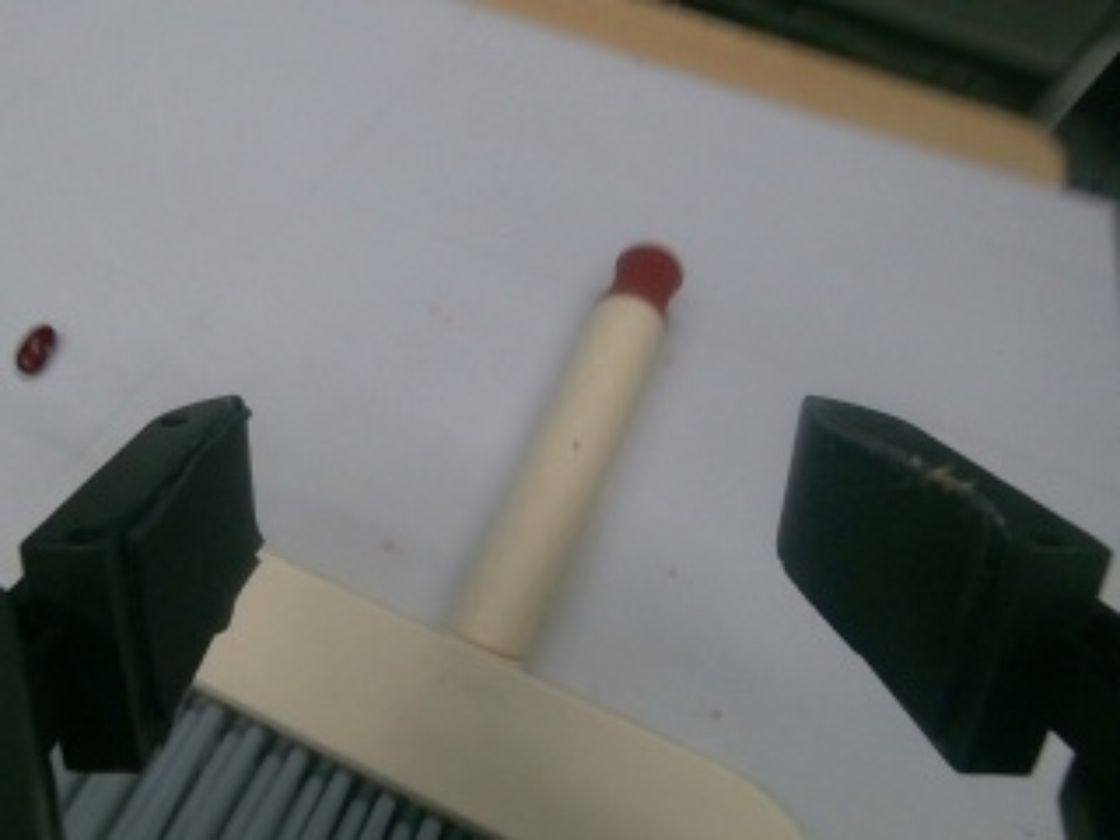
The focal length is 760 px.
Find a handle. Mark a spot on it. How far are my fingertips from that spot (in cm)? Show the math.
Where the fingertips would meet: at (517, 464), depth ≈ 11.2 cm
Handle: at (568, 470), depth ≈ 20.4 cm
Ahead = object depth - fingertip depth = 20.4 - 11.2 = 9.2 cm
Right of the fingertips ≈ 2.1 cm
Down from the fingertips ≈ 0.7 cm
Distance = sqrt(ahead^2 + right^2 + down^2) = sqrt(9.2^2 + 2.1^2 + 0.7^2) = 9.5 cm
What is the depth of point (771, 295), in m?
0.263
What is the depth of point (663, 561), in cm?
20.1
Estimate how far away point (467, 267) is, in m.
0.254
